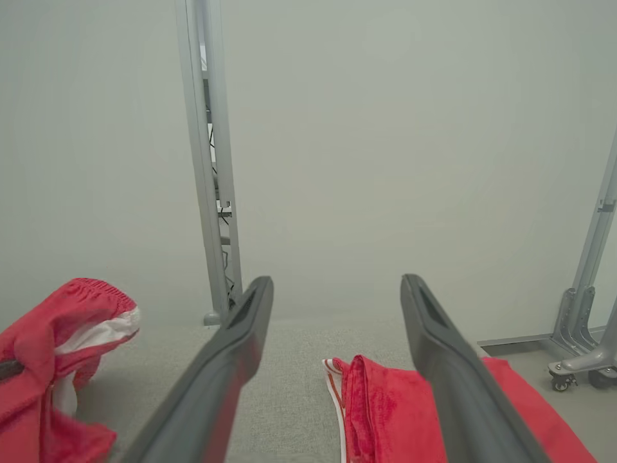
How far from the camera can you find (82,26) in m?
0.578

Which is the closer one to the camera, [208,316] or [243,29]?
[243,29]

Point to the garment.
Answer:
(69, 322)

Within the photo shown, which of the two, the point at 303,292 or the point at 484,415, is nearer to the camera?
the point at 484,415

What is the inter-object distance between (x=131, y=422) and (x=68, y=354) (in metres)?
0.088

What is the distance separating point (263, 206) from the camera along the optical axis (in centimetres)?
71.5

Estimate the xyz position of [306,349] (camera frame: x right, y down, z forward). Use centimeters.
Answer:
(-0.2, 14.8, 40.1)

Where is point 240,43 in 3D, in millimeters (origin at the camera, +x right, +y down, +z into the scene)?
(-133, -367, 624)

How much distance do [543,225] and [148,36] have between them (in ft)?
3.297

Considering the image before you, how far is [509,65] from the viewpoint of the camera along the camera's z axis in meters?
0.685

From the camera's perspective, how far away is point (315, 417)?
291mm

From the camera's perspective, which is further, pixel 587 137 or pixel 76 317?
pixel 587 137

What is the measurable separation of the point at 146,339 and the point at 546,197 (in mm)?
932

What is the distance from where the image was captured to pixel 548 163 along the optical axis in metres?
0.755

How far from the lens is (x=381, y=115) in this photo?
68.7cm

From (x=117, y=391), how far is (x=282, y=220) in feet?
1.502

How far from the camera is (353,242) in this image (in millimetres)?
756

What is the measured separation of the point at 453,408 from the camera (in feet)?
0.212
